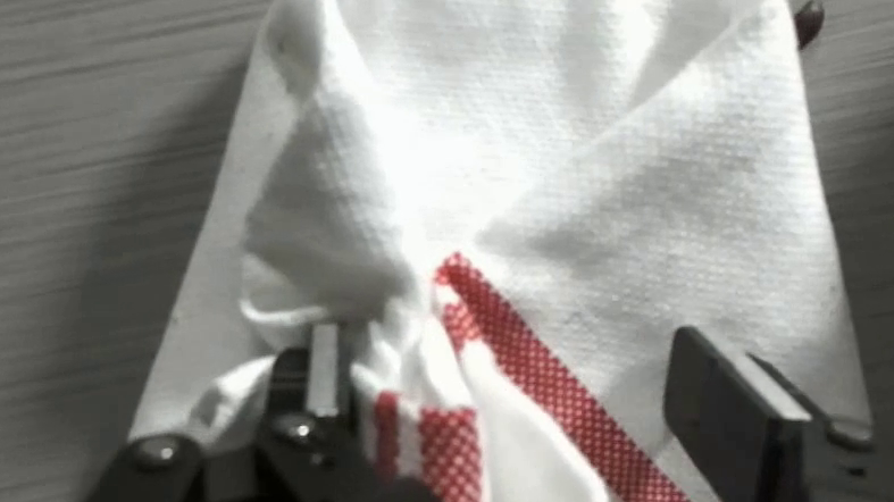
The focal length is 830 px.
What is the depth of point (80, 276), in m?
0.18
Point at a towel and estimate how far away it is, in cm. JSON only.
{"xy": [518, 193], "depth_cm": 16.2}
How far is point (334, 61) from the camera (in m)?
0.14
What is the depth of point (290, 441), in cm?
11.9
